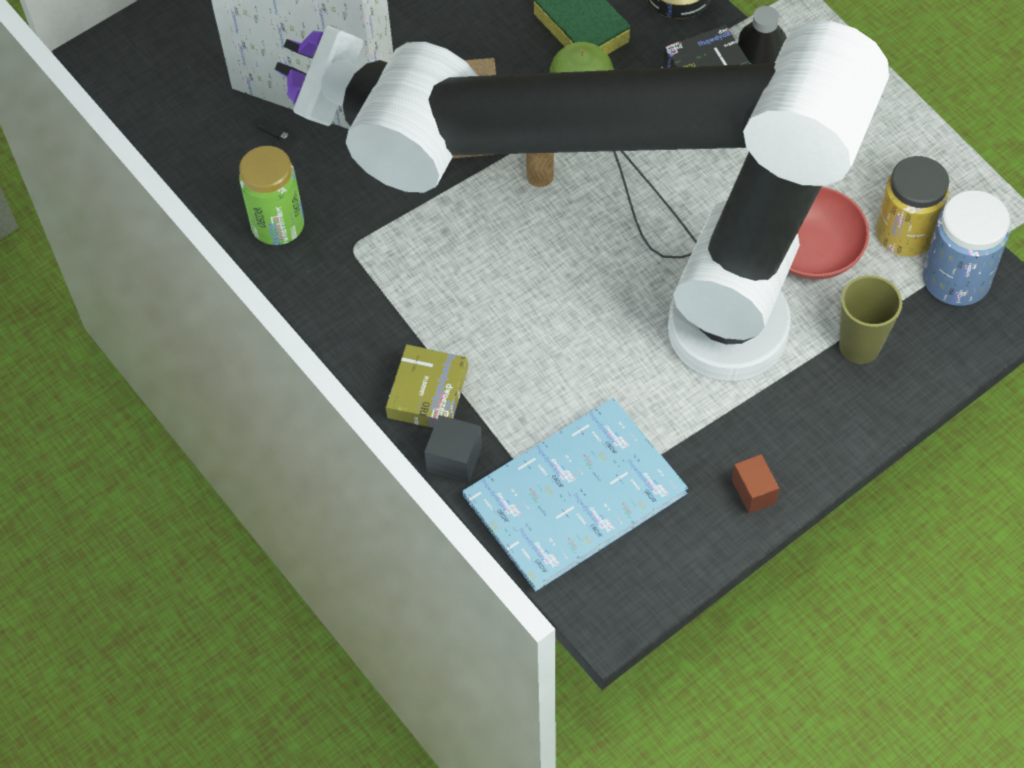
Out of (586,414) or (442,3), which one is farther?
(442,3)

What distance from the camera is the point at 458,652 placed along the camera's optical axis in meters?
2.065

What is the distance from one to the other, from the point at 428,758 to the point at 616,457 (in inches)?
27.12

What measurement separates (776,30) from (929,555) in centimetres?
86.1

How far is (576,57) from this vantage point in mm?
2335

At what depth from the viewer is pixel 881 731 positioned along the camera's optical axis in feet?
8.610

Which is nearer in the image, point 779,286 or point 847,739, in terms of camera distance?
point 779,286

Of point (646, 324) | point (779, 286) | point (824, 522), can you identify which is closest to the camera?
point (779, 286)

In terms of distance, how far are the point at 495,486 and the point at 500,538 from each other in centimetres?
6.3

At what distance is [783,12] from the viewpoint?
2456mm

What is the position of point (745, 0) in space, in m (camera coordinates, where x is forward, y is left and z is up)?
(3.264, -0.396, 0.650)

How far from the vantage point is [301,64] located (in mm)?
2305

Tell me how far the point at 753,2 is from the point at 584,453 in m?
1.380

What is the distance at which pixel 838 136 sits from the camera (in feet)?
5.768

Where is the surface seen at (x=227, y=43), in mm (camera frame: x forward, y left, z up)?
(2335, 345, 413)

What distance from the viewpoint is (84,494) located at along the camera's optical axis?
9.280 ft

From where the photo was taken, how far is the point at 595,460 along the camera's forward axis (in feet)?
6.986
